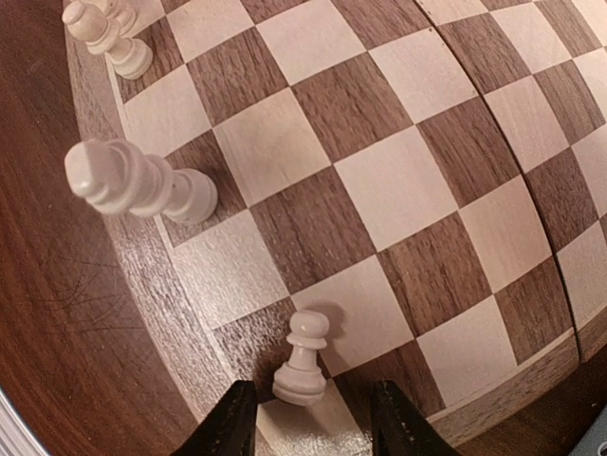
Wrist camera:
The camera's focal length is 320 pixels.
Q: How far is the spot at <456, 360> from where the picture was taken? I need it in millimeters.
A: about 93 mm
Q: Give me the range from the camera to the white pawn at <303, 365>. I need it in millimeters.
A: about 89 mm
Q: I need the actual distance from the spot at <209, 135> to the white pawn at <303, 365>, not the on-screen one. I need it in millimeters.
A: about 79 mm
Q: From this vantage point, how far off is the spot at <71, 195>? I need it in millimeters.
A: about 134 mm
